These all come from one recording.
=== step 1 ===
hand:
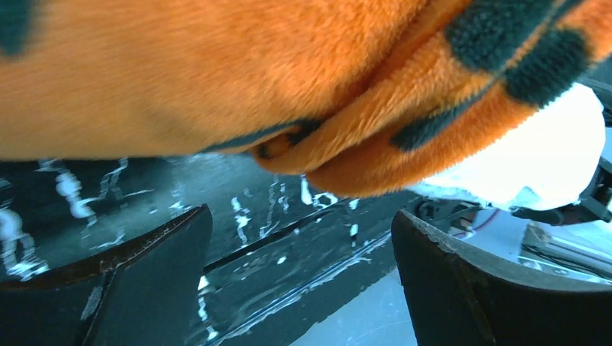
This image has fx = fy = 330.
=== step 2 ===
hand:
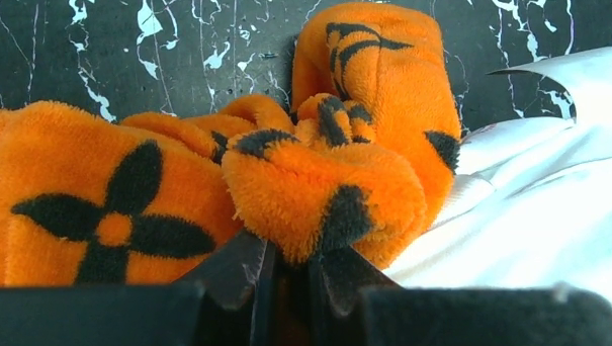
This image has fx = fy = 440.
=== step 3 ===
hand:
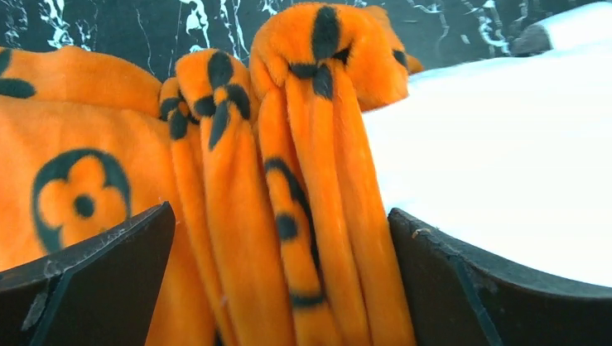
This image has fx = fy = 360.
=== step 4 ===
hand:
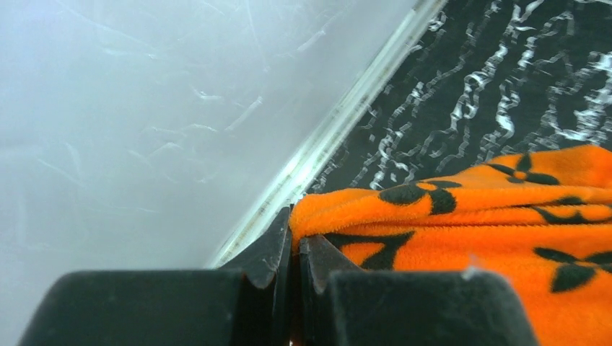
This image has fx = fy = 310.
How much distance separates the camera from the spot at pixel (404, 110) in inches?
In this image, the depth of the spot at pixel (404, 110) is roughly 18.3 in.
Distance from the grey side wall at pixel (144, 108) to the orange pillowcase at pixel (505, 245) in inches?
Taking depth into account, the orange pillowcase at pixel (505, 245) and the grey side wall at pixel (144, 108) are 10.6 in apart.
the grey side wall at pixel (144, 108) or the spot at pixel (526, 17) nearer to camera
Between the grey side wall at pixel (144, 108) and the spot at pixel (526, 17), the lens is nearest to the grey side wall at pixel (144, 108).
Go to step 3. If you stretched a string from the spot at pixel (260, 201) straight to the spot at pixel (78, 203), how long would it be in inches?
As the crow flies, the spot at pixel (260, 201) to the spot at pixel (78, 203) is 3.1 in.
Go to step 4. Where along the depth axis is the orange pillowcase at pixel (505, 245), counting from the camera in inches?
Along the camera's viewing axis, the orange pillowcase at pixel (505, 245) is 6.5 in out.
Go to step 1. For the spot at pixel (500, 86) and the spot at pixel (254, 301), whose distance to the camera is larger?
Of the spot at pixel (500, 86) and the spot at pixel (254, 301), the one sitting further away is the spot at pixel (254, 301).
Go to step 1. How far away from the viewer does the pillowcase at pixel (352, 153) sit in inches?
The z-distance from the camera to the pillowcase at pixel (352, 153) is 3.7 in.
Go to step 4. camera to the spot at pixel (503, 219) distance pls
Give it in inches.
The spot at pixel (503, 219) is at a depth of 6.5 in.
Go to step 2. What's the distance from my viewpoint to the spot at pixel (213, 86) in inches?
From the lens, the spot at pixel (213, 86) is about 11.3 in away.
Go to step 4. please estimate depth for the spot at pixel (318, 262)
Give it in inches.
The depth of the spot at pixel (318, 262) is 3.2 in.
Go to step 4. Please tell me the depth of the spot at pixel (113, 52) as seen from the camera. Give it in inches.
From the lens, the spot at pixel (113, 52) is about 8.3 in away.
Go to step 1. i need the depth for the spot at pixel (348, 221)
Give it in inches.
The scene depth at the spot at pixel (348, 221) is 13.2 in.
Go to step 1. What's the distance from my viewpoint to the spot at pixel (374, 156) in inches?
In camera coordinates, the spot at pixel (374, 156) has a depth of 3.6 in.
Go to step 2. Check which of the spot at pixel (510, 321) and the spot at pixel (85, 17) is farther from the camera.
In terms of distance to the camera, between the spot at pixel (510, 321) and the spot at pixel (85, 17) the larger belongs to the spot at pixel (85, 17).
